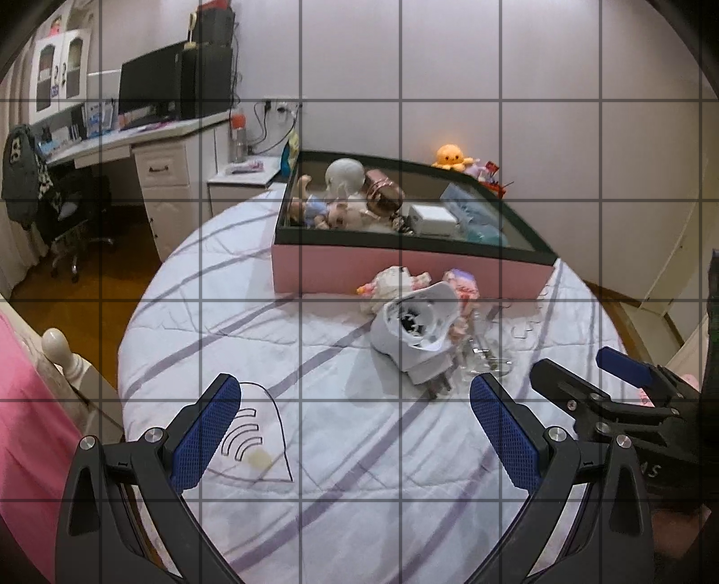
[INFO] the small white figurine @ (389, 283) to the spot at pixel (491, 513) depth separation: 8.3 centimetres
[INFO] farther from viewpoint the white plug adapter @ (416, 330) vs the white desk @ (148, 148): The white desk
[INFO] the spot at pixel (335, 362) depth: 17.8 centimetres
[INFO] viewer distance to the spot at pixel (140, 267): 119.5 centimetres
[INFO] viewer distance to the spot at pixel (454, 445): 14.2 centimetres
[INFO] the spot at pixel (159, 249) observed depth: 115.4 centimetres
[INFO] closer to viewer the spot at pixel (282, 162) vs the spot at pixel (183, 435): The spot at pixel (183, 435)
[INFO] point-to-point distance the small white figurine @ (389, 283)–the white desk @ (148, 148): 121.6 centimetres
